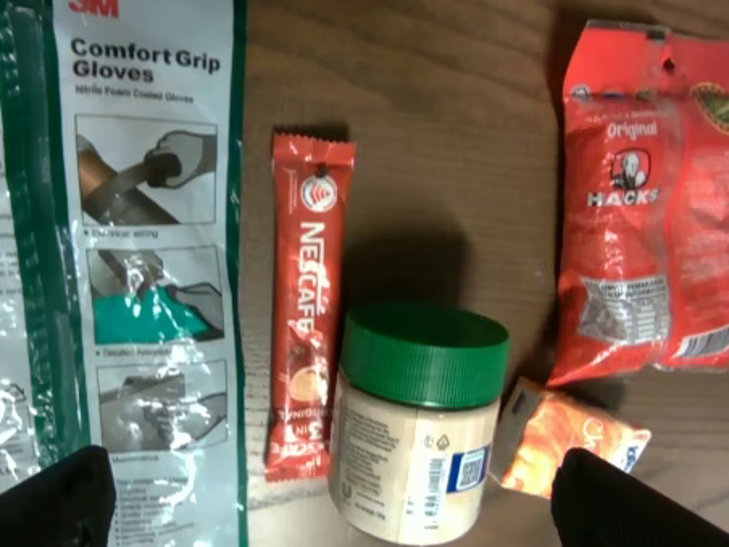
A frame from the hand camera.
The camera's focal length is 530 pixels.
- Project the centers of the red packet seen at (313, 163) and the green-lidded jar onto the image's horizontal axis. Which end of the resulting interval, left or right, comes from the red packet seen at (313, 163)?
- left
- Suppose a tracker confused the two and placed the red packet seen at (313, 163) at the green-lidded jar's location. In the image, is its error toward the right or left?
- right
